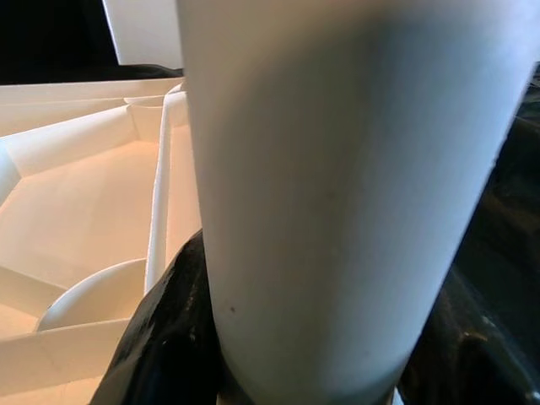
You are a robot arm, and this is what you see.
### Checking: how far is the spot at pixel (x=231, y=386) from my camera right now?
6.4 cm.

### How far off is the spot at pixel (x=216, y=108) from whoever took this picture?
4.9 cm.

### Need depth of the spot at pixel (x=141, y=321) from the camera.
6.0 cm.

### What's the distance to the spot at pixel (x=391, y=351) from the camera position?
5.5 cm.

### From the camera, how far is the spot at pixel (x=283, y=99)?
4.4 cm.

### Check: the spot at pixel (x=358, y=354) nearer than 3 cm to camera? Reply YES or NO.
NO.

